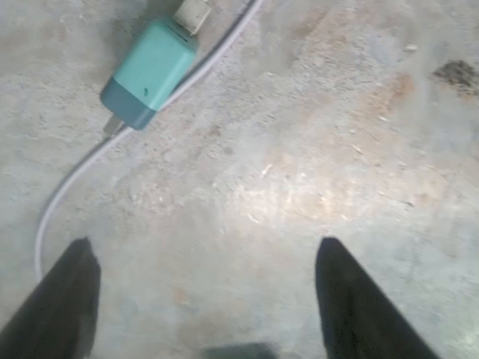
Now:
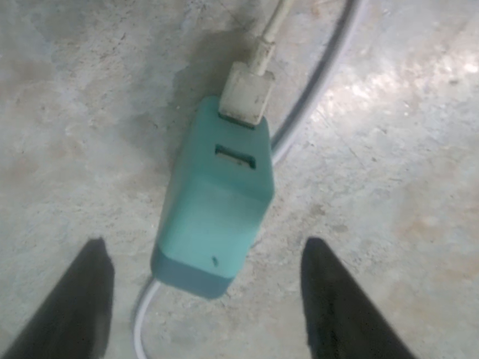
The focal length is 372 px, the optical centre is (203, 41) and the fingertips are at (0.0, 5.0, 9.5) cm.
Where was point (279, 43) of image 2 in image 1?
out of view
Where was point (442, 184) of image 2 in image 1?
[299, 128]
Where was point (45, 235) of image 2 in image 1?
[5, 105]
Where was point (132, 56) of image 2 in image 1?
out of view
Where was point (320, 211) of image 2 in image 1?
[217, 132]
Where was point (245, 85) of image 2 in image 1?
[193, 4]
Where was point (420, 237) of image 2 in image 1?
[280, 172]
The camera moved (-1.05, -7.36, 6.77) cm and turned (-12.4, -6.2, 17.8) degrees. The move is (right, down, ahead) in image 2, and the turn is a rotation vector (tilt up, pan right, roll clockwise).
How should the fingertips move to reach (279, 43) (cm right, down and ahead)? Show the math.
In image 1: out of view, so can't triangulate
Estimated depth ~ 13.0 cm
Right of the camera = (x - centre x) * depth / focal length = (279 - 203) * 13.0 / 372 = 2.7 cm
Down from the camera = (y - centre y) * depth / focal length = (43 - 41) * 13.0 / 372 = 0.1 cm
From the fingertips = (right, down, depth) - fingertips = (2.7, 0.1, 13.0) - (0.0, 5.0, 9.5) = (2.7, -4.9, 3.5) cm
Is that point where the fingertips would close? no
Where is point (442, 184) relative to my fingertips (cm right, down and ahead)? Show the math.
In image 1: (299, 128)
Lens distortion: small
Corrected for the turn = (299, 128) rotated by (12.4, 6.2, -17.8) degrees = (351, 9)
Parallax in y = 9 - 184 = -175 px
Pixels from centre = 9 - 41 = -32 px
Depth = (focal length * move down - pixels from centre * move ahead) / parallax = (372 * (-7.36) - (-32) * 6.77) / (-175) = (-2737.92 - (-216.64)) / (-175) = -2521.28 / (-175) = 14.4 cm
Right of the camera ~ 9.3 cm
Down from the camera ~ 5.2 cm
From the fingertips = (right, down, depth) - fingertips = (9.3, 5.2, 14.4) - (0.0, 5.0, 9.5) = (9.3, 0.2, 4.9) cm
Is that point where the fingertips would close? no
